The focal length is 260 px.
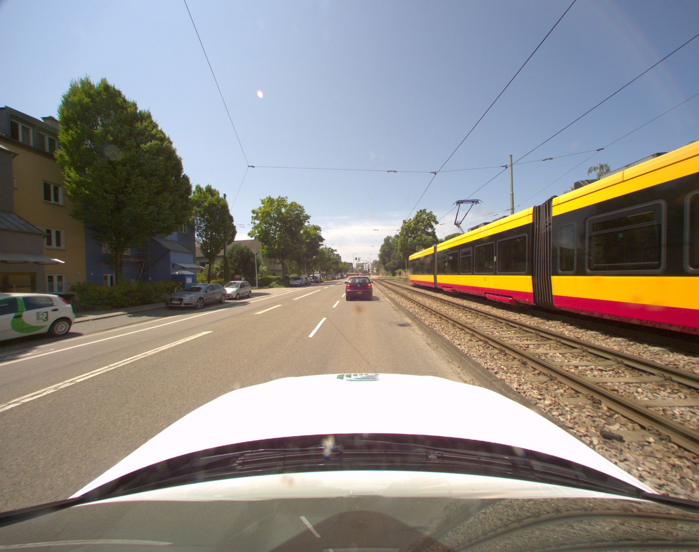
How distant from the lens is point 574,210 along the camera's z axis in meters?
6.48

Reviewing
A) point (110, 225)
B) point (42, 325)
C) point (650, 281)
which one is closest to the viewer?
point (650, 281)

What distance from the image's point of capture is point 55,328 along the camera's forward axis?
28.9 ft

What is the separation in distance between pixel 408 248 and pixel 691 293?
64842mm

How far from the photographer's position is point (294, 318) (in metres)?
9.43

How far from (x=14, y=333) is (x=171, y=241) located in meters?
17.9

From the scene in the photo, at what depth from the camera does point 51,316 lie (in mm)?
8678

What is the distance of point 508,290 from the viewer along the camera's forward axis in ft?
30.5

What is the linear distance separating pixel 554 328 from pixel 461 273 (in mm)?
6988

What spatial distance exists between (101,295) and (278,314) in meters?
11.3

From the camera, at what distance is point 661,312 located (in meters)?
4.56

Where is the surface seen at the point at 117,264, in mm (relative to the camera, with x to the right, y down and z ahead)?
(-15470, -653, 17119)

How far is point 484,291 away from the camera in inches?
440

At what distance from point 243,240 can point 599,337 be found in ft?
207

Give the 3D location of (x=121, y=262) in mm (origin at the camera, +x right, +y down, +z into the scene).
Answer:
(-15382, -796, 17269)

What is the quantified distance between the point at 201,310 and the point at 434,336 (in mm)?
14229

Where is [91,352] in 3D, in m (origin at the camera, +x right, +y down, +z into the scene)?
(-5.91, 1.74, 5.88)

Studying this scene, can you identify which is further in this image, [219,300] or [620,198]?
[219,300]

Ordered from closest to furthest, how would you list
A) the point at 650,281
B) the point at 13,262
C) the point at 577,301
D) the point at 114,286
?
the point at 650,281 < the point at 577,301 < the point at 13,262 < the point at 114,286

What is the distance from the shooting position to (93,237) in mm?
16327

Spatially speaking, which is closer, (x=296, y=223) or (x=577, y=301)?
(x=577, y=301)

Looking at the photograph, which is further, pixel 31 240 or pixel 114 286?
pixel 114 286

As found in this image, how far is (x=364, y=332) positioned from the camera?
707 centimetres
